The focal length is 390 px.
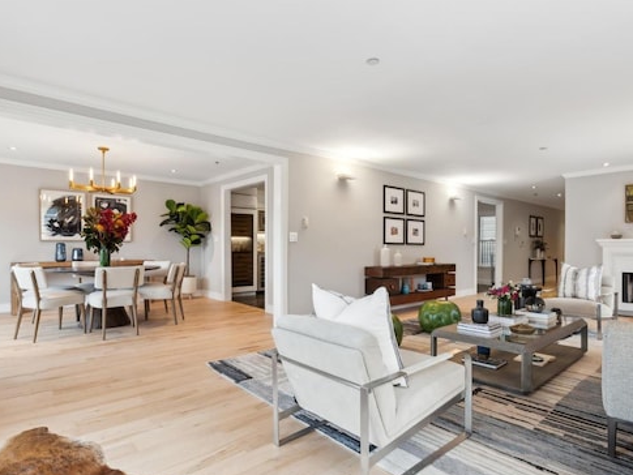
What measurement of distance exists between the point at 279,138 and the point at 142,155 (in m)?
2.43

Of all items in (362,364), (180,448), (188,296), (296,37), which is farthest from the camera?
(188,296)

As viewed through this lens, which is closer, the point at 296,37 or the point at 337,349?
the point at 337,349

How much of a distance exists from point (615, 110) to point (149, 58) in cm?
422

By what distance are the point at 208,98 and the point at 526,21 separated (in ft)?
8.60

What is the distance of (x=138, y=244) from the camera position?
754 centimetres

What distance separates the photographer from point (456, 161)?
6.01m

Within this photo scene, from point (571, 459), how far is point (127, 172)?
298 inches

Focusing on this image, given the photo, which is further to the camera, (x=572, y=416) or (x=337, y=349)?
(x=572, y=416)

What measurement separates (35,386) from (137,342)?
1304 mm

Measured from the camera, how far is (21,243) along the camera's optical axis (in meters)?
6.40

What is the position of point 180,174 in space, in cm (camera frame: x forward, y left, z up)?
(745, 254, 119)

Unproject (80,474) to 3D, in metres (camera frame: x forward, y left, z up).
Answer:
(1.85, 1.11, -1.12)

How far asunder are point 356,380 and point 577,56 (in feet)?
9.00

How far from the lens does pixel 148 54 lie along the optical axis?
284cm

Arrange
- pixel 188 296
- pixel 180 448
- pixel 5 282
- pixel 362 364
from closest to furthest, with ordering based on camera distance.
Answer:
1. pixel 362 364
2. pixel 180 448
3. pixel 5 282
4. pixel 188 296

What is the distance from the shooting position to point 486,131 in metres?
4.46

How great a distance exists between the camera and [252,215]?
8644mm

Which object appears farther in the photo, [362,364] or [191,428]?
[191,428]

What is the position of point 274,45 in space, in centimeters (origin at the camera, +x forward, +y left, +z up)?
(266, 28, 129)

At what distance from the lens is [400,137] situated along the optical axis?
479 cm

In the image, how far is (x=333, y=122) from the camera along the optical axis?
426cm

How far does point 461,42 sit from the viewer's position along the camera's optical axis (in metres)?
2.57
